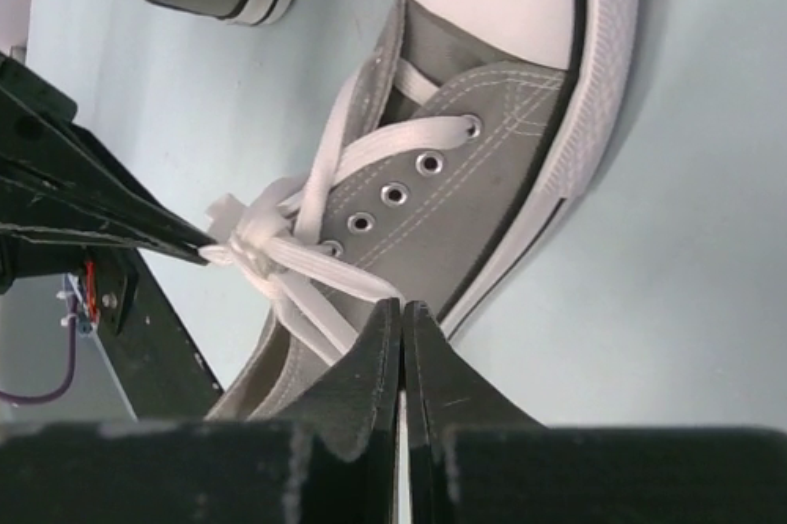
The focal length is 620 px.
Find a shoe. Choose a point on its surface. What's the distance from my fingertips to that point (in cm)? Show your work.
Where the fingertips would meet: pixel (403, 310), depth: about 14.9 cm
Shoe: pixel (466, 136), depth: about 19.3 cm
Ahead = object depth - fingertip depth = 19.3 - 14.9 = 4.4 cm
Right of the fingertips: about 1.9 cm
Down from the fingertips: about -5.0 cm
Straight-line distance = sqrt(ahead^2 + right^2 + down^2) = sqrt(4.4^2 + 1.9^2 + (-5.0)^2) = 6.9 cm
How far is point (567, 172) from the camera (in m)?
0.199
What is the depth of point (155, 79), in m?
0.453
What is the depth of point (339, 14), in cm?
30.1
